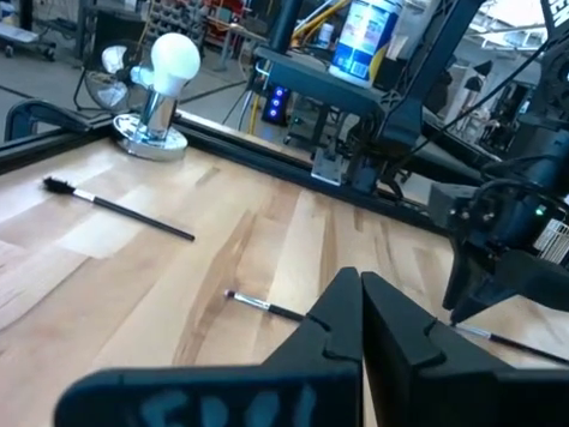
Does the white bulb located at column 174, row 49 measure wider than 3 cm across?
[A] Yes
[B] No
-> A
